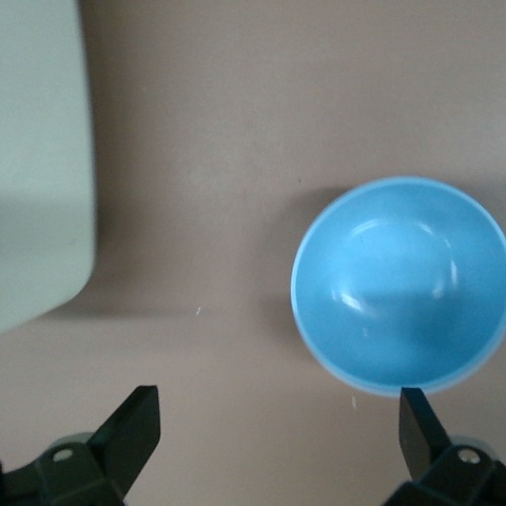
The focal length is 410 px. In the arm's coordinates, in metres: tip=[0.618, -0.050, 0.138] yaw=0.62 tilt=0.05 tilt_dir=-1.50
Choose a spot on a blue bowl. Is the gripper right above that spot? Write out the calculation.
Blue bowl: pixel (403, 290)
Spot straight below the gripper: (296, 315)
Gap right in the image: about 0.076 m
Gap up in the image: about 0.021 m
Image right, in the arm's axes = (cos(yaw), sin(yaw)) = (cos(0.62), sin(0.62)) = (0.814, 0.581)
Image up, in the arm's axes = (-sin(yaw), cos(yaw)) = (-0.581, 0.814)
Move = gap right * image right + gap up * image up = 0.076 * (0.814, 0.581) + 0.021 * (-0.581, 0.814) = (0.050, 0.061) m
Target = tip + move = (0.618, -0.050) + (0.050, 0.061) = (0.668, 0.011) m
Distance to move = sqrt(0.050^2 + 0.061^2) = 0.079 m
Lined up (within 0.02 m)? 0.079 >= 0.02, so no
